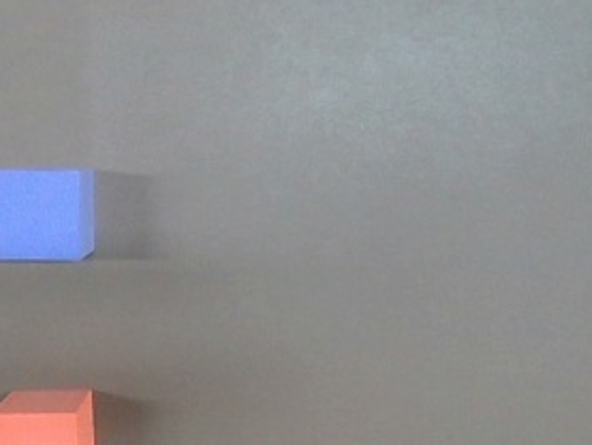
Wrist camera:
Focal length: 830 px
the spot at pixel [88, 112] depth value (centimetres): 59.3
range the spot at pixel [479, 95] to the spot at pixel [88, 112] (centimetres): 28.0
estimated 3D distance, the spot at pixel [390, 97] to the spot at pixel [293, 302] (centimetres): 16.3
the spot at pixel [563, 114] camera range (centimetres): 61.4
